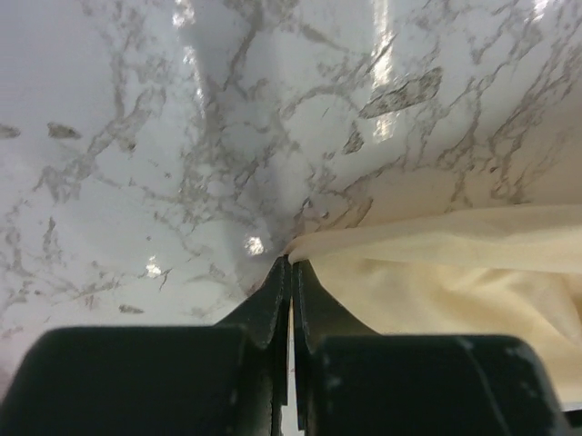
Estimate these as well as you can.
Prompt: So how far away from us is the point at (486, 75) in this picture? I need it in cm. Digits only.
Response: 10.8

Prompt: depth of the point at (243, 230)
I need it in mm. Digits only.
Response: 140

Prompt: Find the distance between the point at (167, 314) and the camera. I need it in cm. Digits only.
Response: 17.0

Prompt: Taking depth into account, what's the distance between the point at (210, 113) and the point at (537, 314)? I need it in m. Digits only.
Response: 0.191

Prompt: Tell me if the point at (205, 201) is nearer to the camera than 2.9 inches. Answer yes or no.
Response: No.

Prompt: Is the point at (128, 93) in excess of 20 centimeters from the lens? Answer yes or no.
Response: No.

